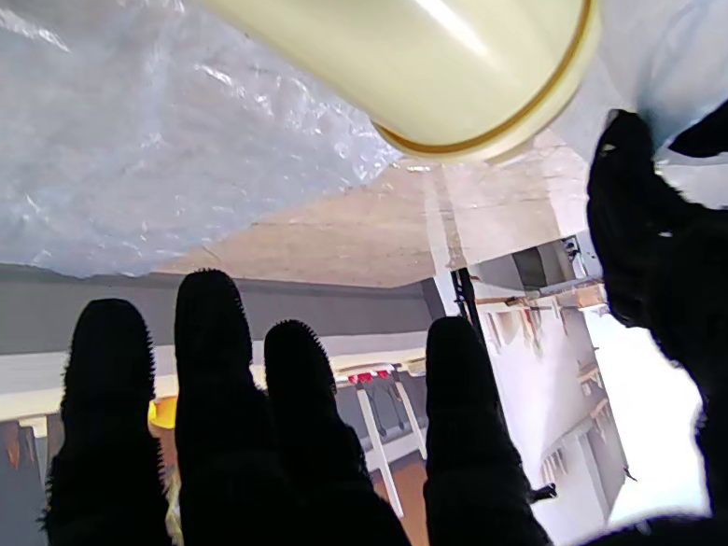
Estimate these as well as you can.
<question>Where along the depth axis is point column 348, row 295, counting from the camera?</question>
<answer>32.2 in</answer>
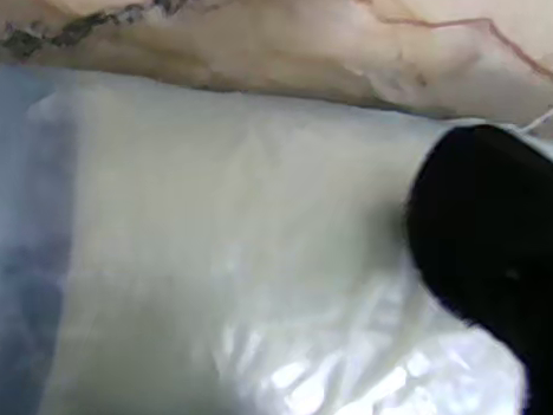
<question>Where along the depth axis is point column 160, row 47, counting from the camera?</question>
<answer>4.3 in</answer>
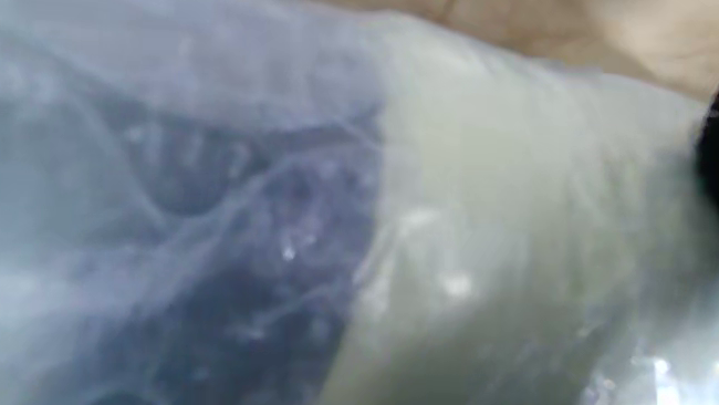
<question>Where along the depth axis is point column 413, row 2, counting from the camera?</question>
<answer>4.0 in</answer>
